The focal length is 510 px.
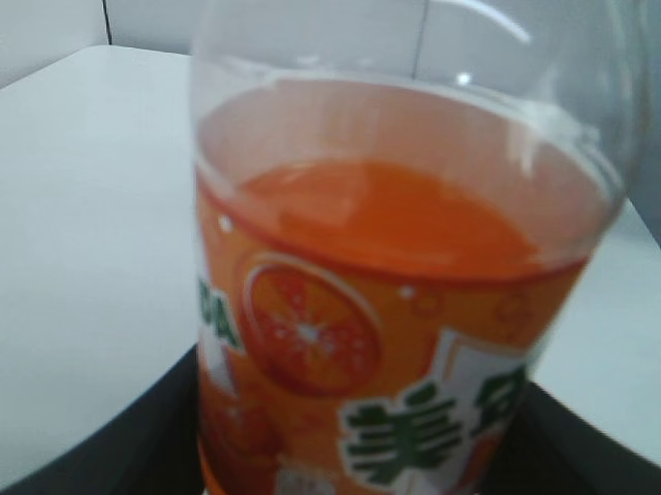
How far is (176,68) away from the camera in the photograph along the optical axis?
596 mm

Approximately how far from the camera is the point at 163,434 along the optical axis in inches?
3.26

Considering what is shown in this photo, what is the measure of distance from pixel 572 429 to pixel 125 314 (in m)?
0.234

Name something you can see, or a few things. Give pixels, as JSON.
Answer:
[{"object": "meinianda bottle", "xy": [392, 310]}]

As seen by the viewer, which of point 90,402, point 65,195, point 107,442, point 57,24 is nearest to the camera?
point 107,442

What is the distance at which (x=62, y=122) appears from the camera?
1.478 ft

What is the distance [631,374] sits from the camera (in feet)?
0.842

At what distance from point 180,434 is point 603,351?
0.812ft

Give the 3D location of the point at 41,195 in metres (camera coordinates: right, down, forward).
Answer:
(-0.198, -0.024, 0.351)

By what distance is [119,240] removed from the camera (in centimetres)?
31.5

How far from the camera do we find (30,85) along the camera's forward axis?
0.516 metres

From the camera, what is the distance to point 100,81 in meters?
0.540

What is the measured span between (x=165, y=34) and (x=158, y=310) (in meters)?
0.494

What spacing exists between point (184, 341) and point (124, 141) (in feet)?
0.786

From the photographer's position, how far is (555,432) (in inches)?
3.17

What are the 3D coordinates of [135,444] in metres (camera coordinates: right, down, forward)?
(-0.030, 0.033, 0.078)

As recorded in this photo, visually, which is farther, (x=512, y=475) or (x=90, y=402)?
(x=90, y=402)

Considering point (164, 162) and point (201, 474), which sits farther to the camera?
point (164, 162)
